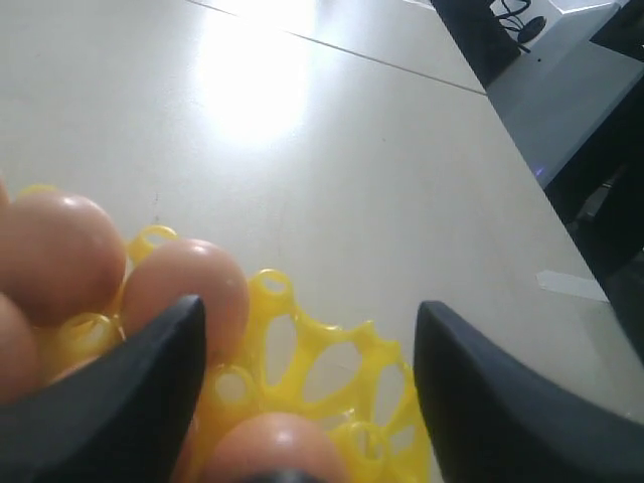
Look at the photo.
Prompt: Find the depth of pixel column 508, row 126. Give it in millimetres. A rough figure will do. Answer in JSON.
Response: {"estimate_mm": 1225}

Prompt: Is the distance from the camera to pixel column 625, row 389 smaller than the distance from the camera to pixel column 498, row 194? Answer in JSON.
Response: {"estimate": true}

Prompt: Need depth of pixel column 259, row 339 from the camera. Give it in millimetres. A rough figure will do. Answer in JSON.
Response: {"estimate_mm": 178}

